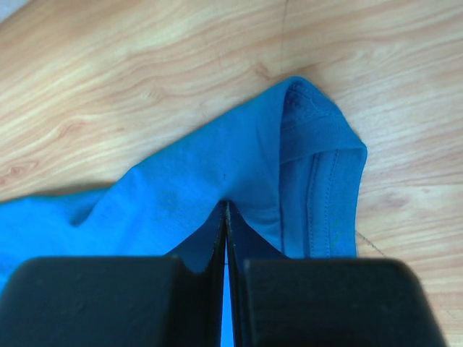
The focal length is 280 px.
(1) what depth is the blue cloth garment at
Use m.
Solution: Looks like 0.130 meters.
